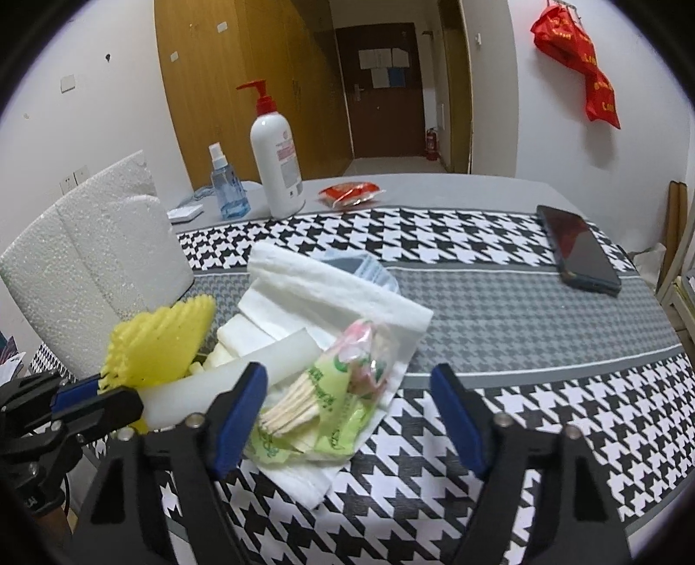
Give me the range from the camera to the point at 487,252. 233 millimetres
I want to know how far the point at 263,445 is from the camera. 104 millimetres
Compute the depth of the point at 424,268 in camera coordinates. 227 millimetres
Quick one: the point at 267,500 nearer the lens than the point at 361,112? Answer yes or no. Yes
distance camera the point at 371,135 3229 millimetres
